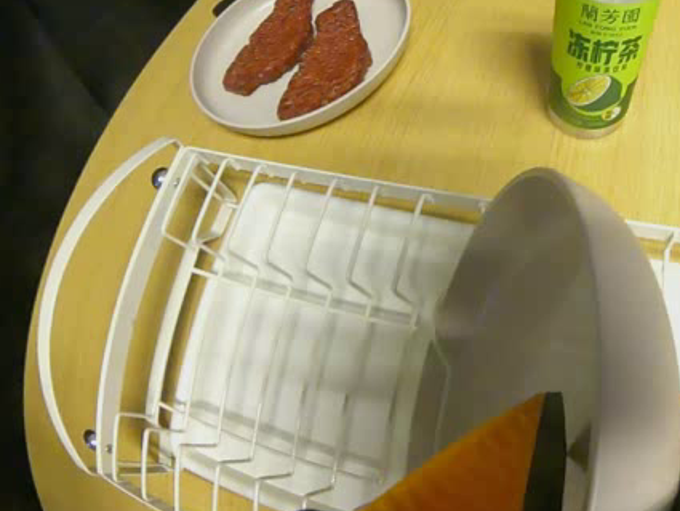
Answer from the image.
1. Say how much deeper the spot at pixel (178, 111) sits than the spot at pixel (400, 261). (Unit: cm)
14.2 cm.
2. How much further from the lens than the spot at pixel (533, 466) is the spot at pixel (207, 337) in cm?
25.6 cm.
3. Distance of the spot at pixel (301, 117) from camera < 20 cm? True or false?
False.
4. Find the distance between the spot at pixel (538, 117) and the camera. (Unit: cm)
34.5 cm.
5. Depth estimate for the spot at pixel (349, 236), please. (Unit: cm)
34.5 cm.
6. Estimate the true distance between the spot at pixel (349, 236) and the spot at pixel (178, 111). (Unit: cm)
24.4 cm.
